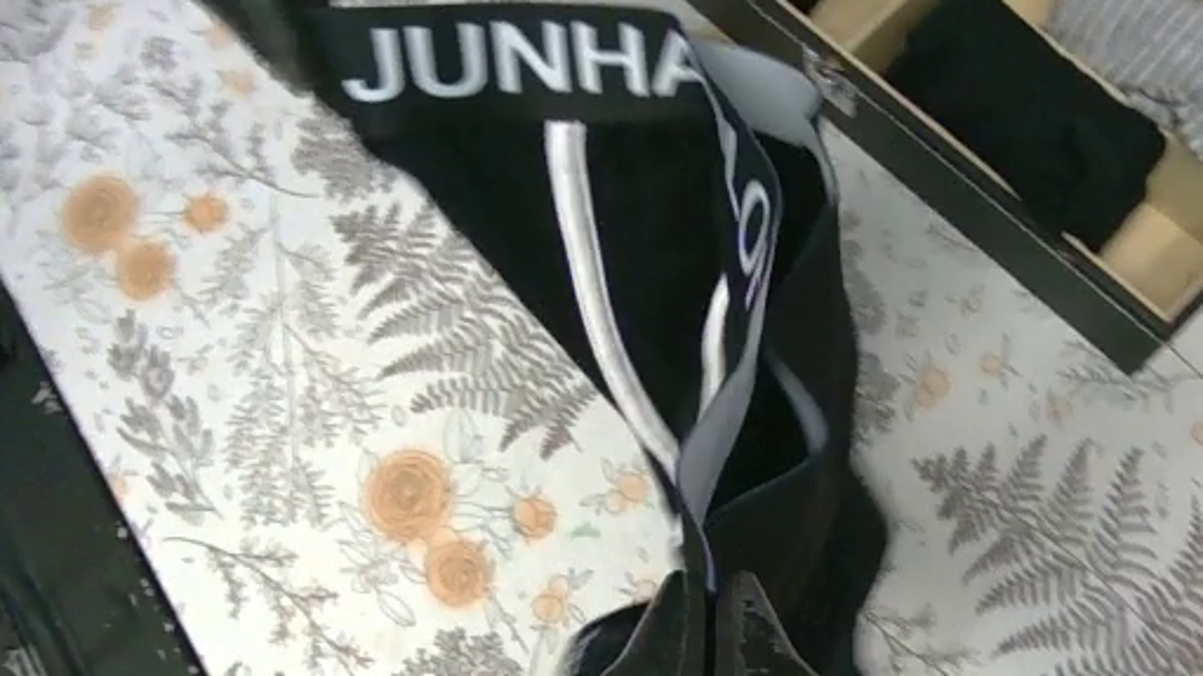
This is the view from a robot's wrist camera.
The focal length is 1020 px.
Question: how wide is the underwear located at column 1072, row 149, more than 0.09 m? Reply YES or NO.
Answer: NO.

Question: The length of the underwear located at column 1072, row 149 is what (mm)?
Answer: I make the underwear located at column 1072, row 149 about 106 mm.

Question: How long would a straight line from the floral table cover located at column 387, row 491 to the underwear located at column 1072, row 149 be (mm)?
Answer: About 307 mm, straight-line.

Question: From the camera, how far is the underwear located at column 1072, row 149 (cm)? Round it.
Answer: It's roughly 36 cm from the lens.

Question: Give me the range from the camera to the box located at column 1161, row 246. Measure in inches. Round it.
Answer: I'd say 16 in.

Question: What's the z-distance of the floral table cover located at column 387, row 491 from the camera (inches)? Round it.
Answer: Close to 17 in.

